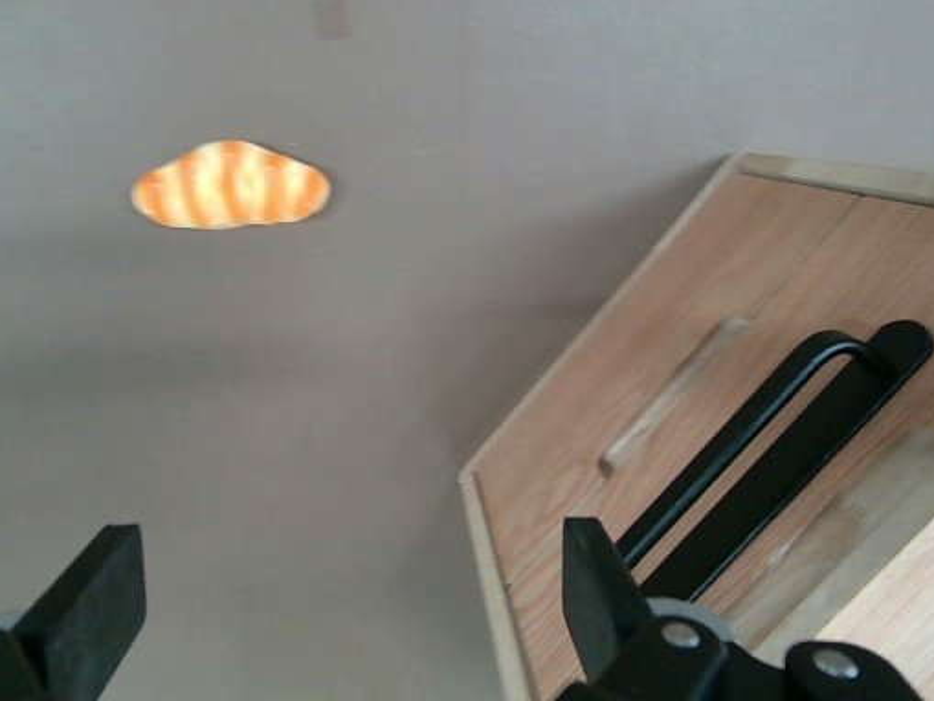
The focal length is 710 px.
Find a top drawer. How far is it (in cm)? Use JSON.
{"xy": [657, 426], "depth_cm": 40.8}
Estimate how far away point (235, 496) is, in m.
0.60
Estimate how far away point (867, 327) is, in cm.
32.6
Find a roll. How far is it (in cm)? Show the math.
Pixel: (232, 186)
Edges: (134, 184), (329, 184)
Size in pixels = 329 - 134 = 195 px
Physical size ~ 14.4 cm
Distance from the camera = focal length * physical size / size in pixels = 710 * 14.4 / 195 = 52.4 cm
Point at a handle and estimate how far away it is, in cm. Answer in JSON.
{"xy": [778, 454], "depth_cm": 32.0}
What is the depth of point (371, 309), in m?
0.56
